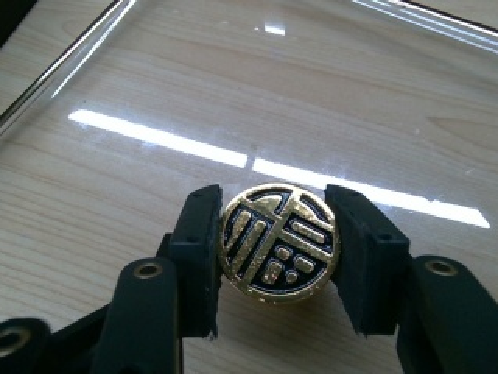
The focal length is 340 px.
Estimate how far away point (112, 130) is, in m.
0.14
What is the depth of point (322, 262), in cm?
7.8
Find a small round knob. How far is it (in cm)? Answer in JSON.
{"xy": [277, 240], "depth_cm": 8.1}
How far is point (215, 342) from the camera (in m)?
0.11
